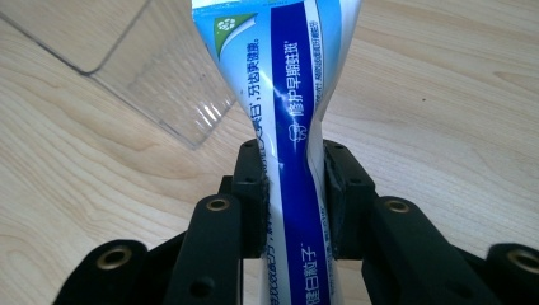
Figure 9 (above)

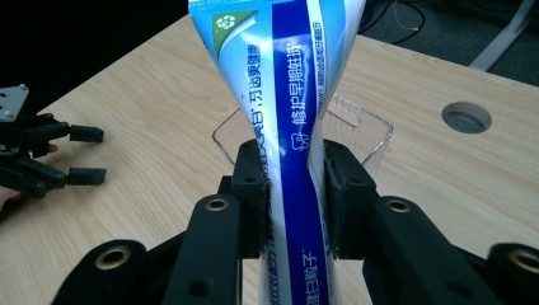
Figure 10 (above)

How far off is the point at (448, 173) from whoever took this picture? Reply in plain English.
0.281 m or so.
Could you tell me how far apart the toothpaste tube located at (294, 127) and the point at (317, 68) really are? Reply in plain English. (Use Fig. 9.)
Estimated: 0.018 m.
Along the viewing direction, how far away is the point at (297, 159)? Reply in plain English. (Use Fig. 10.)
Its depth is about 0.081 m.
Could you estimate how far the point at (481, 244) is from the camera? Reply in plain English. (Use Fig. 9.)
0.159 m from the camera.
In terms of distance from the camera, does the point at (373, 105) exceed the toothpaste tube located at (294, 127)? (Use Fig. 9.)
Yes
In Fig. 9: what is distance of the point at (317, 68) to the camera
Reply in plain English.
Roughly 0.081 m from the viewpoint.
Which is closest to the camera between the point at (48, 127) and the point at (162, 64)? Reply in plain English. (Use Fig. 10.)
Pretty sure it's the point at (48, 127).
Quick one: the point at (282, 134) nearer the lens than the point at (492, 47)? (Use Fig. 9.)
Yes
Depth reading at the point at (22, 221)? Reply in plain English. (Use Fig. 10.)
Around 0.343 m.
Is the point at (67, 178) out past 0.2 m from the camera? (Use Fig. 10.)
Yes
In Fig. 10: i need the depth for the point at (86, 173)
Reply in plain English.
Around 0.329 m.
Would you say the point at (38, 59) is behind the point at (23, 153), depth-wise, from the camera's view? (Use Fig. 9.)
Yes
